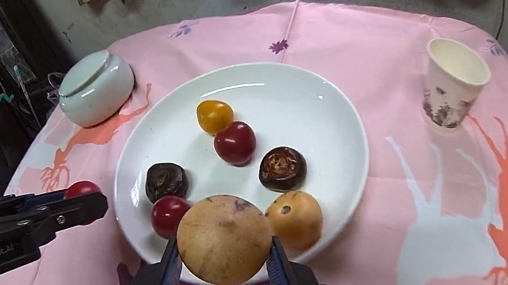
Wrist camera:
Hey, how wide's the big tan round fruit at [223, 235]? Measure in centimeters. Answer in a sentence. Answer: The true width of the big tan round fruit at [223, 235] is 4.0 cm.
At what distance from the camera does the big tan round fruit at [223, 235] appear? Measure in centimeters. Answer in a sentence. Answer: The z-distance from the camera to the big tan round fruit at [223, 235] is 10.1 cm.
